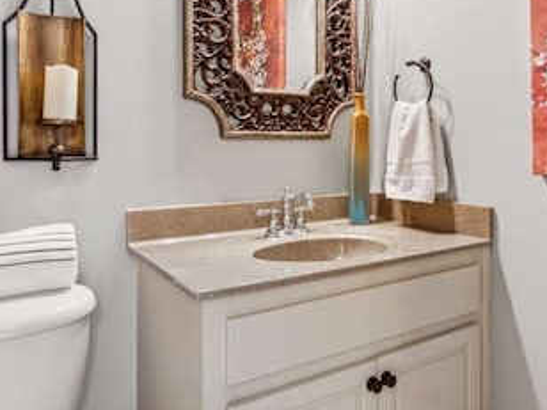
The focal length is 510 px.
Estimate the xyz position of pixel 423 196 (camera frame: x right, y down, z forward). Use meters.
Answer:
(0.49, -0.03, 1.61)

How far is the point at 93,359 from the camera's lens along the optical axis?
59.5 inches

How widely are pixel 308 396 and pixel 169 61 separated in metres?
1.00

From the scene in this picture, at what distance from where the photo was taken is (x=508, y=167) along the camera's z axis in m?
1.46

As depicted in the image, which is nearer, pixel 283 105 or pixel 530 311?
pixel 530 311

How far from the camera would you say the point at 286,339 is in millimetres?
1191

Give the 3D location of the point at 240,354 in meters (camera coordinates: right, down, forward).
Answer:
(-0.07, 0.31, 1.14)

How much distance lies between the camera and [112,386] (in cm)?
154

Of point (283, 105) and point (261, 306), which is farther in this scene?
point (283, 105)

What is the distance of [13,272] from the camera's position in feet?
4.16

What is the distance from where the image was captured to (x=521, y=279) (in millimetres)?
1461

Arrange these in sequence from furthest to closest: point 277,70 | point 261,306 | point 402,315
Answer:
point 277,70 > point 402,315 > point 261,306

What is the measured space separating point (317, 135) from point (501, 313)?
83 cm

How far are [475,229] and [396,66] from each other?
2.17ft

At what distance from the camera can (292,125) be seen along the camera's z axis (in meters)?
1.75

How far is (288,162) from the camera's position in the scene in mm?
1782

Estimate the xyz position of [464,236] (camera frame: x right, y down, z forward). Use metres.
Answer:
(0.61, 0.10, 1.58)

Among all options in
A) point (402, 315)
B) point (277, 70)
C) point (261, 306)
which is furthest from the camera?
point (277, 70)

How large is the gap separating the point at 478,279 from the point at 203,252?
0.83 meters

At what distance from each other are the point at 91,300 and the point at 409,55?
1.28 m

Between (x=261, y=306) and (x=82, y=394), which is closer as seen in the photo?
(x=261, y=306)

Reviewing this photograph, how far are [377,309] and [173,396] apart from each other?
0.54 m

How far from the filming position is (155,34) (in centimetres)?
149
